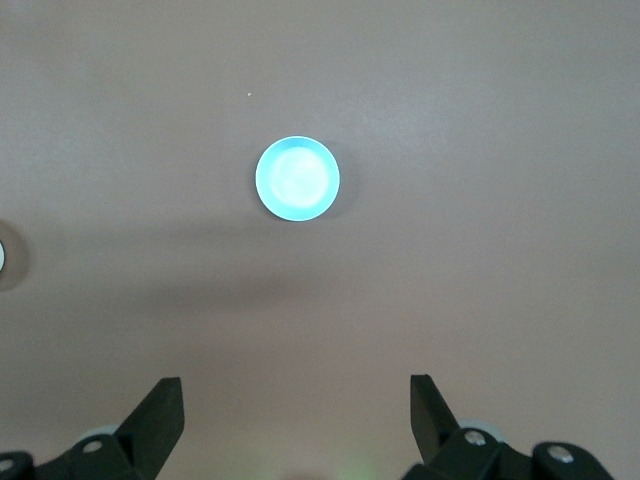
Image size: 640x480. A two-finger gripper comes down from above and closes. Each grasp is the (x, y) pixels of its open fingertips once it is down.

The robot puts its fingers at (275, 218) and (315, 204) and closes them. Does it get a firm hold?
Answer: No

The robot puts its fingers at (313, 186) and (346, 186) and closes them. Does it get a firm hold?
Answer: Yes

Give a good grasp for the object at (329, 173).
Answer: [[293, 180], [352, 168]]

